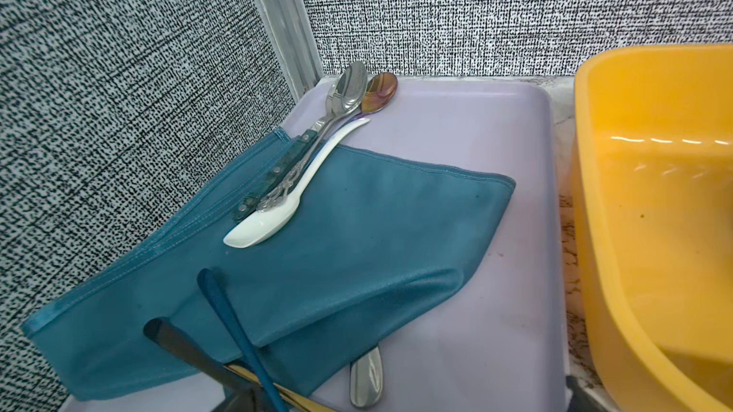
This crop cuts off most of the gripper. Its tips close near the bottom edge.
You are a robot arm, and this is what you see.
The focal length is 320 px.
Only counting the approach direction, the yellow bin seen at 705,125 is forward of the fingertip plane by 18.9 cm.
To face the yellow bin seen at 705,125 head-on, the hand should translate 23.3 cm right and 4.0 cm up.
